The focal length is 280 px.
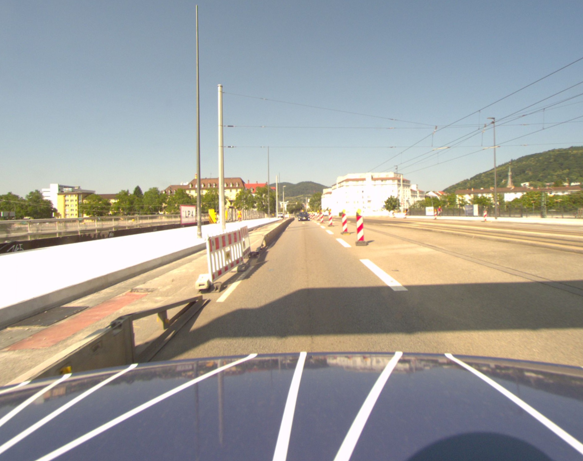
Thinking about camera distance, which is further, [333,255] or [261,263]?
[333,255]

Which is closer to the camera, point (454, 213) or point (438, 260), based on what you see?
point (438, 260)

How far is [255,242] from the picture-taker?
14688 mm

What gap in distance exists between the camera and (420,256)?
9067 millimetres

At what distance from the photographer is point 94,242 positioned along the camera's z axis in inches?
578

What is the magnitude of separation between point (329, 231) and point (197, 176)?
946 centimetres

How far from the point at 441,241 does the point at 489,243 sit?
1838 millimetres

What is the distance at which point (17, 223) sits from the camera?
11.1m

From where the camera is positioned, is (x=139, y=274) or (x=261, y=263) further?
(x=261, y=263)

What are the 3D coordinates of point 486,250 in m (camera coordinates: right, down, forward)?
(6.66, 0.66, 9.39)

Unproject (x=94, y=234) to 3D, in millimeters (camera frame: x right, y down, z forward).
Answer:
(-9973, 145, 14850)

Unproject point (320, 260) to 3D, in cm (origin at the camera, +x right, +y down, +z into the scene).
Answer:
(94, 94, 906)

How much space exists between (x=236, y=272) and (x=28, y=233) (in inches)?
388

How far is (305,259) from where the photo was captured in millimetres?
9412

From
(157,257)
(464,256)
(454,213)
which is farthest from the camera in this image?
(454,213)

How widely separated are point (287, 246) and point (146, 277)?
19.4 ft

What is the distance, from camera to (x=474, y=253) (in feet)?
29.6

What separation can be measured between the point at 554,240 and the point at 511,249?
2859mm

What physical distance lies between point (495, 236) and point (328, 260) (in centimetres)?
881

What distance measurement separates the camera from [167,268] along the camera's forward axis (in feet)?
30.0

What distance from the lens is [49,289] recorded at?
6.07m

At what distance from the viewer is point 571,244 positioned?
366 inches

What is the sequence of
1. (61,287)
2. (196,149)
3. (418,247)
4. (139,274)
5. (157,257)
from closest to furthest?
(61,287) < (139,274) < (157,257) < (418,247) < (196,149)
